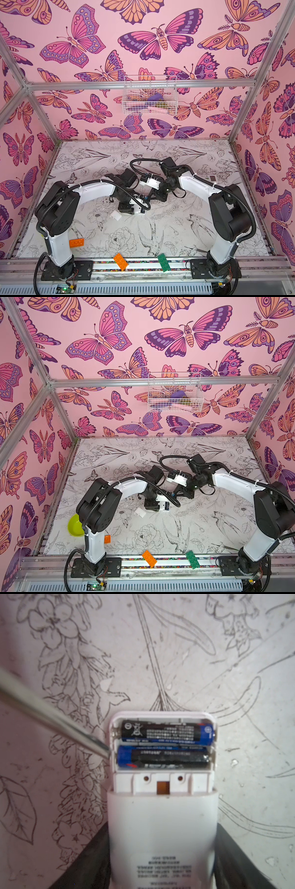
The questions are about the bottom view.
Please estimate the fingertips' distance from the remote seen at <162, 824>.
~2.2 cm.
